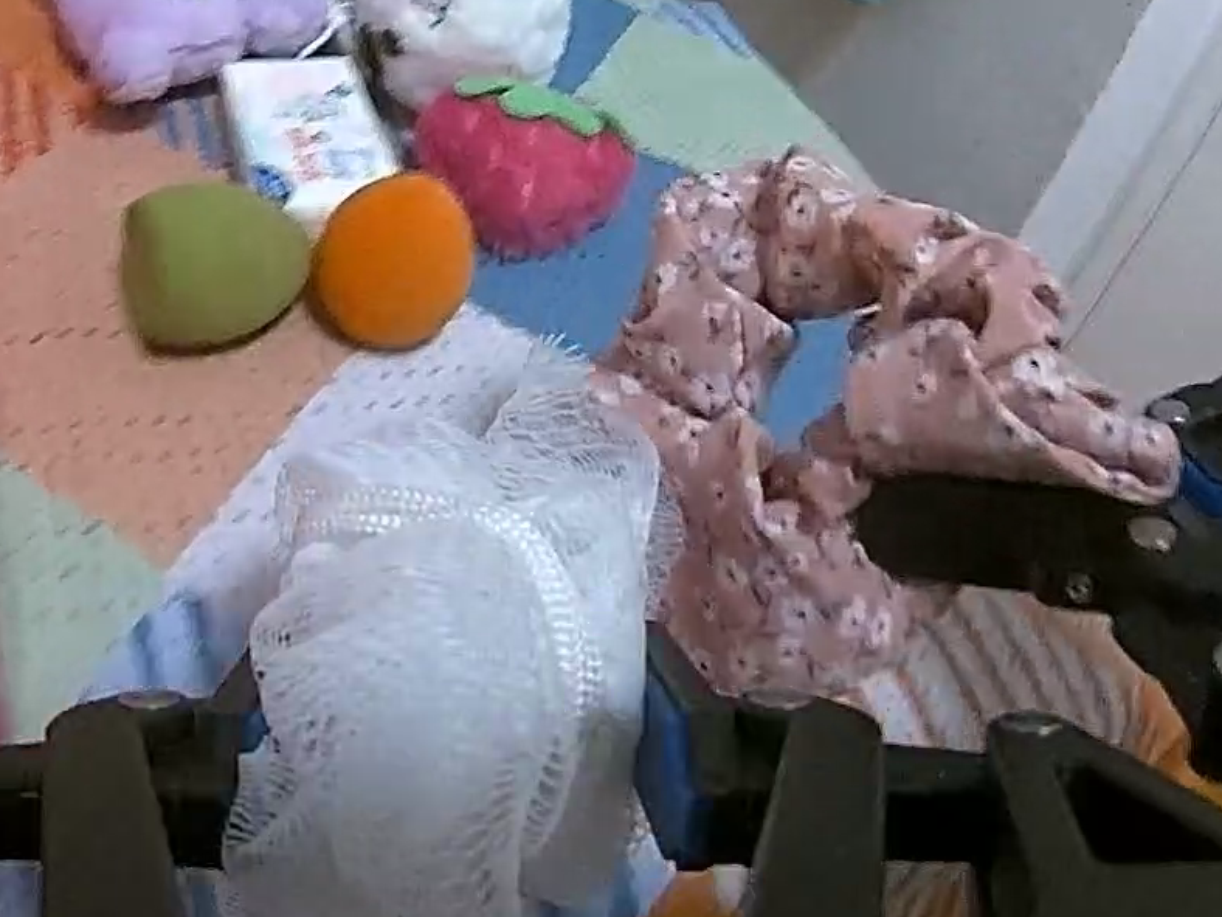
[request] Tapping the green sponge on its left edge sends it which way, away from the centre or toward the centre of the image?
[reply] toward the centre
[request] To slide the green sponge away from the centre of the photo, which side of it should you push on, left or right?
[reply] right
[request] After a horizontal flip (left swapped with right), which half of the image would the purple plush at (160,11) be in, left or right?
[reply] right
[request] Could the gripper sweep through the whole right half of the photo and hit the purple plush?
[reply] no
